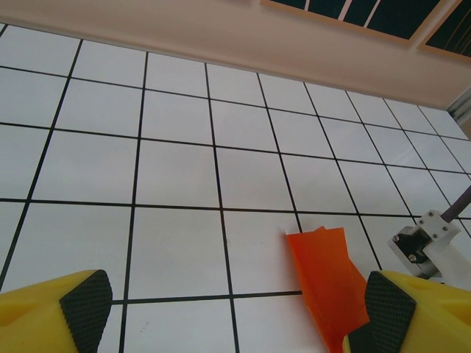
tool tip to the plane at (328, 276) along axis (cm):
17
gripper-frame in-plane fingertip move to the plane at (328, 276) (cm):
right: 10, then down: 17
